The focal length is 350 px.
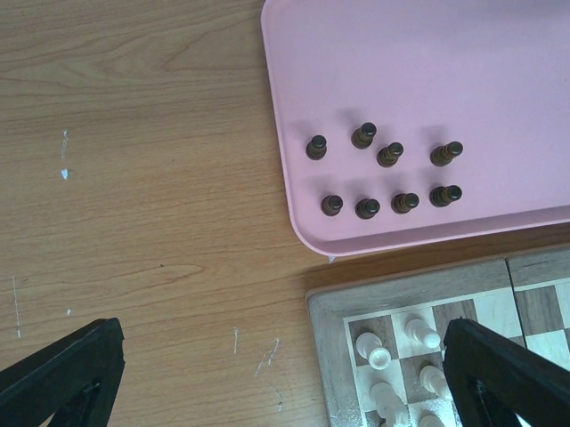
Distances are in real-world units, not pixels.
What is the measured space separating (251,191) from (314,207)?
0.051 m

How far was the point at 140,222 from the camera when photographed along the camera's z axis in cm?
27.0

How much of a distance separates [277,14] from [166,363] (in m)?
0.288

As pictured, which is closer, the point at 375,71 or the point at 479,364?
the point at 479,364

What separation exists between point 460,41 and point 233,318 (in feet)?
0.938

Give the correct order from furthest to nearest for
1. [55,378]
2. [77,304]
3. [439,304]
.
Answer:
[77,304]
[439,304]
[55,378]

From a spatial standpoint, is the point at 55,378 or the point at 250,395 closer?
the point at 55,378

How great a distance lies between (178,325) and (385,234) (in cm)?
17.1

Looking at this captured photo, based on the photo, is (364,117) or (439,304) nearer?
(439,304)

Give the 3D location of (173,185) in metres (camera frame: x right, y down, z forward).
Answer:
(-0.085, -0.023, 0.272)

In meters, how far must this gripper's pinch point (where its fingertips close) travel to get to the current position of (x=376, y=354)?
0.134

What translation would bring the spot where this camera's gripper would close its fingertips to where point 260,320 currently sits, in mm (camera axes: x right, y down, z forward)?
(-17, 45, 168)

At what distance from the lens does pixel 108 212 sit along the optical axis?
0.270 metres

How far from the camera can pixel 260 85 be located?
0.279 metres

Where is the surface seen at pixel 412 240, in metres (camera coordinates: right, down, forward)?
(0.096, 0.019, 0.256)

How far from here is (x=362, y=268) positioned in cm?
26.7

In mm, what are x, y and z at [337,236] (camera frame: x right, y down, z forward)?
(43, 16, 267)

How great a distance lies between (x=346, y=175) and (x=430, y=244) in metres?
0.084

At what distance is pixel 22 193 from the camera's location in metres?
0.271

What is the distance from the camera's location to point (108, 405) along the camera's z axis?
0.287 ft

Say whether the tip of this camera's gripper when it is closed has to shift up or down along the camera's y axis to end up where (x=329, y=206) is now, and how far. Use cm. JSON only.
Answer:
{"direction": "up", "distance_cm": 4.1}

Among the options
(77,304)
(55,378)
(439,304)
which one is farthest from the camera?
(77,304)

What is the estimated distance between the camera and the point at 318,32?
0.281m

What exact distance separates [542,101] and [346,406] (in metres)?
0.279

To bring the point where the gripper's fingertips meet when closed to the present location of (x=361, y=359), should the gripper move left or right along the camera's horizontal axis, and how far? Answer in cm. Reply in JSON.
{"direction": "right", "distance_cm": 5.3}

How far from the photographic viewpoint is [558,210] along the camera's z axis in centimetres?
26.6

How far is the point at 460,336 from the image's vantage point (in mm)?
86
